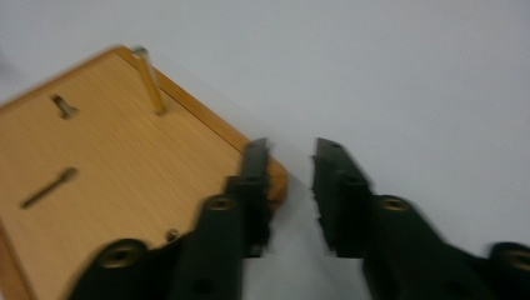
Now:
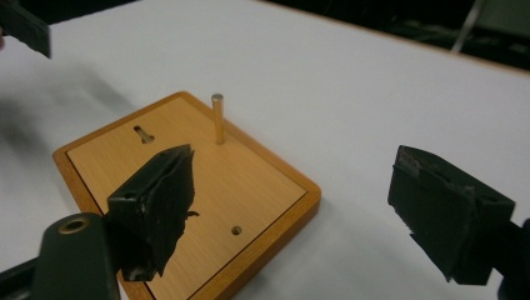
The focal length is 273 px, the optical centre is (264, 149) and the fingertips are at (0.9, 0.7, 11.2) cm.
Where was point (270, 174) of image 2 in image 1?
[222, 153]
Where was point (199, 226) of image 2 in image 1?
[124, 231]
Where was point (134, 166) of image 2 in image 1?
[48, 152]
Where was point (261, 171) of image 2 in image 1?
[210, 150]
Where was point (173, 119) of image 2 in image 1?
[104, 85]
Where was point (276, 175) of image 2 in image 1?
[230, 155]
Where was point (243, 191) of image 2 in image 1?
[184, 179]
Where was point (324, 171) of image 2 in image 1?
[294, 141]
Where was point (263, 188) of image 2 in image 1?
[210, 173]
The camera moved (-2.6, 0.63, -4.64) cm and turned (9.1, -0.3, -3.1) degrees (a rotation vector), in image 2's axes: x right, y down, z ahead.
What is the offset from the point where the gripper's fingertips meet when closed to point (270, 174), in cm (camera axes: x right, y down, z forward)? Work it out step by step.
Match in image 1: (222, 153)
Lens distortion: small
Corrected for the turn = (222, 153) rotated by (-9.1, 0.3, 3.1) degrees = (222, 195)
Shift in x = 222 - 270 = -48 px
Pixels from centre = 222 - 264 = -42 px
Depth = (focal length × move right - pixels from centre × move ahead) / shift = (273 × (-2.6) - (-42) × (-4.64)) / (-48) = (-709.8 - 194.88) / (-48) = -904.68 / (-48) = 18.8 cm
Right of the camera = (x - centre x) × depth / focal length = (270 - 264) × 18.8 / 273 = 0.4 cm
Down from the camera = (y - centre y) × depth / focal length = (174 - 149) × 18.8 / 273 = 1.7 cm
From the fingertips = (right, down, depth) - fingertips = (0.4, 1.7, 18.8) - (0.9, 0.7, 11.2) = (-0.5, 1.0, 7.6) cm
If I closed now, would that point be between the fingertips? no
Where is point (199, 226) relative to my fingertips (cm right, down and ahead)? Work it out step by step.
Match in image 1: (124, 231)
Lens distortion: small
Corrected for the turn = (124, 231) rotated by (-9.1, 0.3, 3.1) degrees = (112, 272)
Shift in x = 112 - 199 = -87 px
Pixels from centre = 112 - 264 = -152 px
Depth = (focal length × move right - pixels from centre × move ahead) / shift = (273 × (-2.6) - (-152) × (-4.64)) / (-87) = (-709.8 - 705.28) / (-87) = -1415.08 / (-87) = 16.3 cm
Right of the camera = (x - centre x) × depth / focal length = (199 - 264) × 16.3 / 273 = -3.9 cm
Down from the camera = (y - centre y) × depth / focal length = (226 - 149) × 16.3 / 273 = 4.6 cm
From the fingertips = (right, down, depth) - fingertips = (-3.9, 4.6, 16.3) - (0.9, 0.7, 11.2) = (-4.8, 3.9, 5.1) cm
If I closed now, would that point be between the fingertips? no
